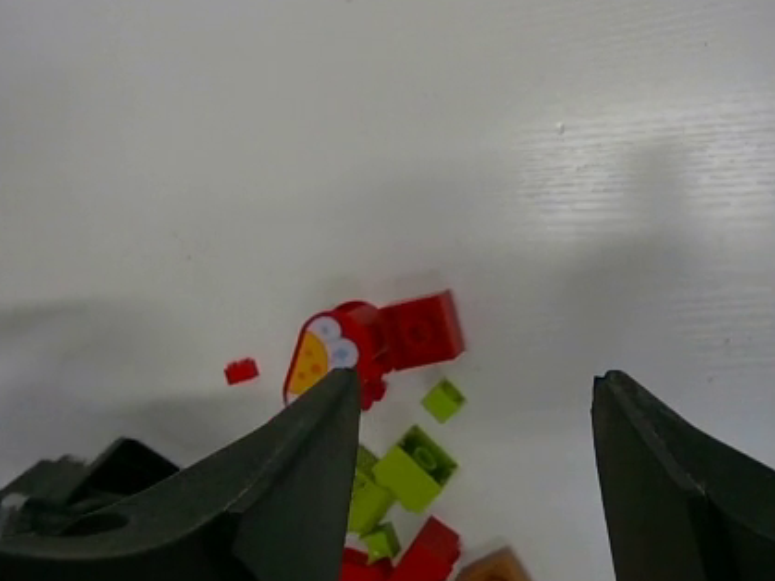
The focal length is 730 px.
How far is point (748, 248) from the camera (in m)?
0.330
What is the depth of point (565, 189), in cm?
34.5
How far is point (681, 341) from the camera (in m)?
0.342
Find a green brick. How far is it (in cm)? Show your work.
Location: (415, 470)
Endpoints: (391, 448), (439, 492)
Apparent size = √((439 - 391)² + (492 - 448)²) = 65 px
Physical size ≈ 3.1 cm
Distance = focal length × physical size / apparent size = 730 × 3.1 / 65 = 34.8 cm
